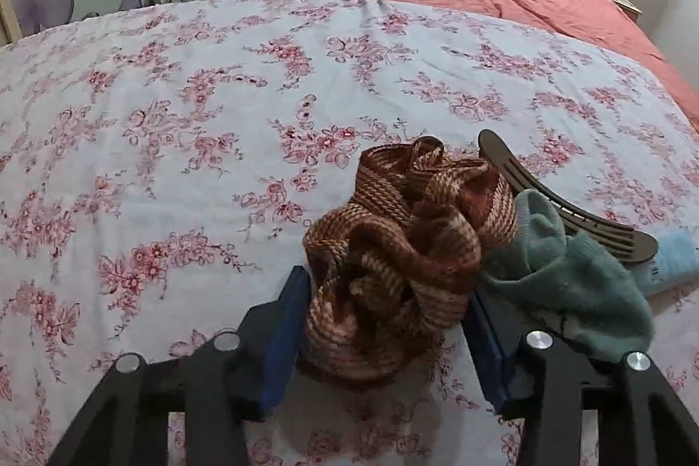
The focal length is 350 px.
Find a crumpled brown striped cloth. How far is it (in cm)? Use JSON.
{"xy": [403, 258], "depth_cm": 9.4}
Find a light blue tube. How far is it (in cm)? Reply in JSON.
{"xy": [671, 260], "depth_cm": 13.4}
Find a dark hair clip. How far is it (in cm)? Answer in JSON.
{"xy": [639, 248], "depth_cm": 12.5}
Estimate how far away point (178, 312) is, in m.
0.112
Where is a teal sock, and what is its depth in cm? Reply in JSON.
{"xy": [569, 275], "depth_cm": 10.8}
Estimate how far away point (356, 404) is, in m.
0.103
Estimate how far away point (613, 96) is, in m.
0.255
